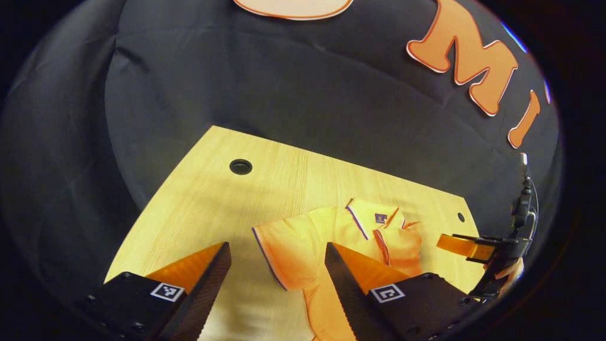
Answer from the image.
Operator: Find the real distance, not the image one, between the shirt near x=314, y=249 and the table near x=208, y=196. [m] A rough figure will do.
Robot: 0.25 meters
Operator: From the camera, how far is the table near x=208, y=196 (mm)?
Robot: 357 millimeters
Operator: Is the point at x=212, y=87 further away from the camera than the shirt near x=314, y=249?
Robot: yes
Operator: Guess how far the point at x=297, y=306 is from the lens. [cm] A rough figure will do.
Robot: 24 centimeters
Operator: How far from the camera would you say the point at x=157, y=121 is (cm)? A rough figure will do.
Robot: 41 centimeters
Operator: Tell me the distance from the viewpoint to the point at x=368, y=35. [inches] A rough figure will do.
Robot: 11 inches
